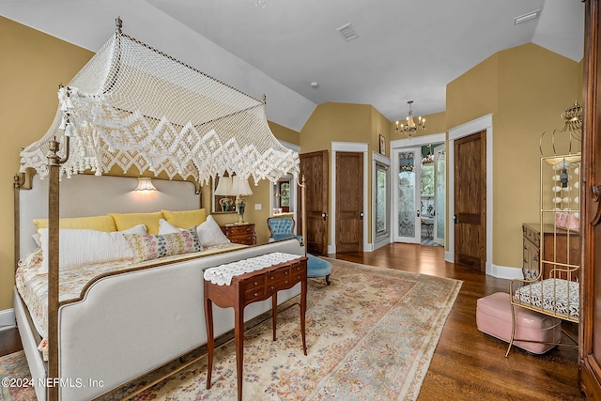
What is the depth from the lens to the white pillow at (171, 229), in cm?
320.3
